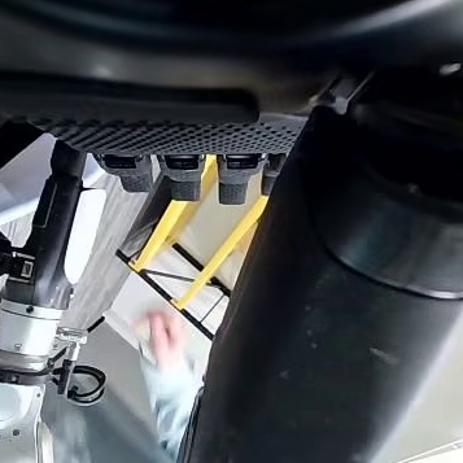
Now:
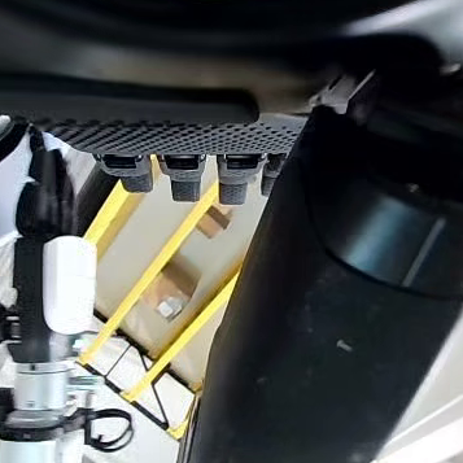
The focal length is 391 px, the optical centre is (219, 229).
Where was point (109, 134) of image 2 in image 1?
on the gripper
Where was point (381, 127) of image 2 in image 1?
on the gripper
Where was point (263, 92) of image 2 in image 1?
on the gripper
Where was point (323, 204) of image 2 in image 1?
on the gripper
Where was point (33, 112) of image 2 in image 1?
on the gripper
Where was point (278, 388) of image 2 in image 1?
on the gripper
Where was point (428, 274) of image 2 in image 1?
on the gripper
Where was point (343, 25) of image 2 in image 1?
on the gripper
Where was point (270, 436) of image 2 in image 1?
on the gripper
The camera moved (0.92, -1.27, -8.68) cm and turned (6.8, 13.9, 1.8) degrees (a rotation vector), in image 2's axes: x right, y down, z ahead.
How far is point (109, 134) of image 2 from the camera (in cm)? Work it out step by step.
Match in image 1: it moves with the camera, so can't triangulate
Depth by eye ≈ 9.7 cm
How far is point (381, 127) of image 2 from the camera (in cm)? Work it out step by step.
Match in image 1: it moves with the camera, so can't triangulate
Depth by eye ≈ 6.2 cm
